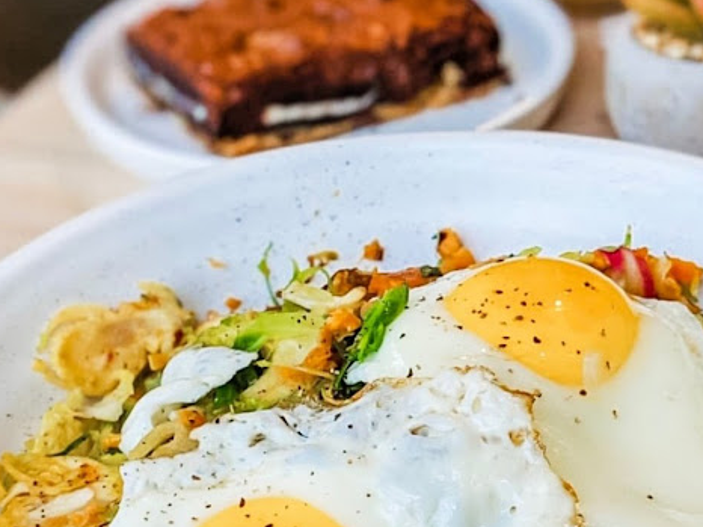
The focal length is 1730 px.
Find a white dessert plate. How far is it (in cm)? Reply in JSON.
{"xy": [181, 148], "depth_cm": 59.4}
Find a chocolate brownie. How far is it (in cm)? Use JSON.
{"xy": [314, 44], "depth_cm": 62.4}
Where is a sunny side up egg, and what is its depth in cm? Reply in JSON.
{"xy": [605, 420], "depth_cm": 39.8}
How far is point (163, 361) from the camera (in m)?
0.447
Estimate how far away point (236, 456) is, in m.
0.397
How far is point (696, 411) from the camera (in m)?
0.405
